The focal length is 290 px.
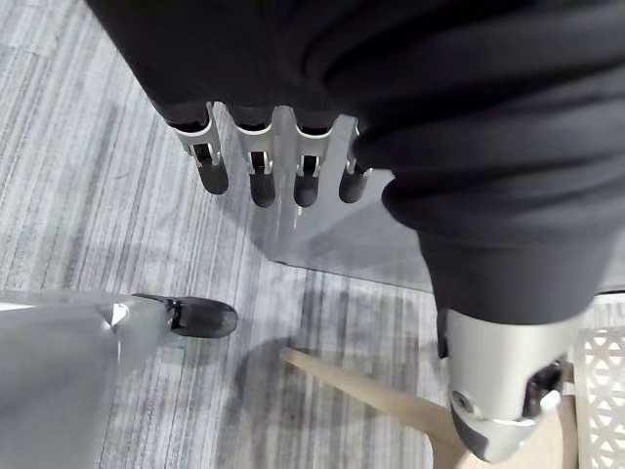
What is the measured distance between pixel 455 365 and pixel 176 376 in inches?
22.13

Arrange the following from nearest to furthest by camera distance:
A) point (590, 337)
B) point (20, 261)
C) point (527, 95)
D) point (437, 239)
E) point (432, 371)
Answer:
point (527, 95) → point (437, 239) → point (590, 337) → point (20, 261) → point (432, 371)

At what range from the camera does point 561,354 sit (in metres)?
0.066

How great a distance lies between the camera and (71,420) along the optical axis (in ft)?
0.447

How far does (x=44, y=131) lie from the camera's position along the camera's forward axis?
1.661 ft

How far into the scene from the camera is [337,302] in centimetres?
63.7

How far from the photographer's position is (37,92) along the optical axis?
0.512m

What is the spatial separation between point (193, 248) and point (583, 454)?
569mm

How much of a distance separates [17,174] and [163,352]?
0.382 meters

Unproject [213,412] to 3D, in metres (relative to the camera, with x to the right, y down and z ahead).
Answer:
(-0.191, 0.301, 0.528)

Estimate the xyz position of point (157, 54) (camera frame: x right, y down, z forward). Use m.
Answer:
(-0.037, -0.044, 0.068)

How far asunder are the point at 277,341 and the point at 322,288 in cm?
14.0

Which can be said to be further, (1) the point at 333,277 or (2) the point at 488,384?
(1) the point at 333,277

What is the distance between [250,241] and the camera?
0.594 metres

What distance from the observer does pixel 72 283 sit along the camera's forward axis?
48.5 centimetres

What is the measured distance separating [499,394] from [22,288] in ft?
2.117

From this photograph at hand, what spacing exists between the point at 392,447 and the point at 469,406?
2.221ft

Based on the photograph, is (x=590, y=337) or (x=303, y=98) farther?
(x=590, y=337)

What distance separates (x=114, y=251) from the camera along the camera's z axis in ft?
1.682

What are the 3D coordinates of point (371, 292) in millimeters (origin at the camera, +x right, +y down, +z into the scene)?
(117, 110, 668)

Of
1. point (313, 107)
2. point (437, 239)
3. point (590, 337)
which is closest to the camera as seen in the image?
point (437, 239)

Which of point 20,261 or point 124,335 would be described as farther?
point 20,261

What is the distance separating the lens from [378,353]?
2.125 ft
